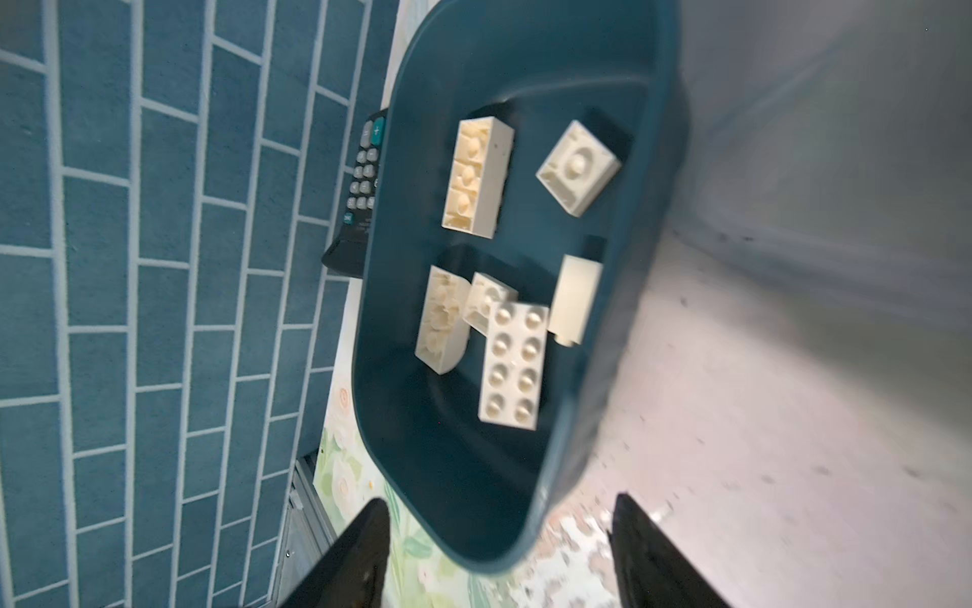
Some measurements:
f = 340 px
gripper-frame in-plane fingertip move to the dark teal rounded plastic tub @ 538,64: 2.5 centimeters right, 11.8 centimeters up.
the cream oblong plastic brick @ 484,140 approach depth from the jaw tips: 16.9 centimeters.
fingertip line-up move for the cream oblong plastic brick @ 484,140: 0.5 centimeters left, 8.2 centimeters up.
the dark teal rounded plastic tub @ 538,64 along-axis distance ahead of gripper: 16.3 centimeters.
